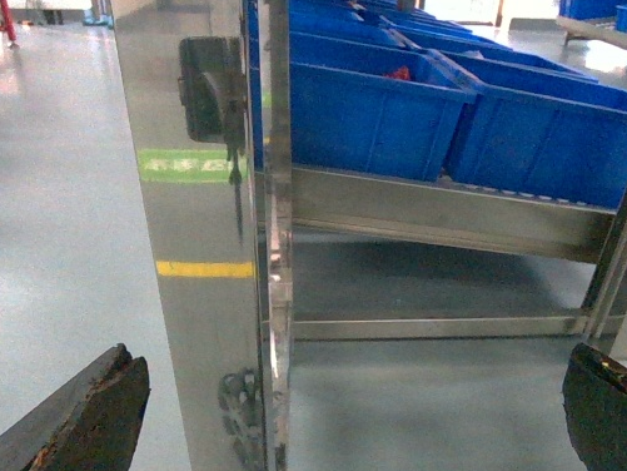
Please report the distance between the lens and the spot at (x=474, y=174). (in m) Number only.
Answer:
0.885
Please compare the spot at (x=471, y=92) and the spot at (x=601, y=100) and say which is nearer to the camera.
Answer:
spot at (x=471, y=92)
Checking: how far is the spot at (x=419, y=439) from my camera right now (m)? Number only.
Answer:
0.764
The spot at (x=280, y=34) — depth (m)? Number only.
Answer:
0.648
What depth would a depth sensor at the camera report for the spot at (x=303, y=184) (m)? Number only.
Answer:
0.814
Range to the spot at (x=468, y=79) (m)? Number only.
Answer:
0.844
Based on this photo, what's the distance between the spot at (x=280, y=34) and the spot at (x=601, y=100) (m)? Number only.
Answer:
0.871
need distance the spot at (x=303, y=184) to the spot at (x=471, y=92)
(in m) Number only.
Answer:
0.304
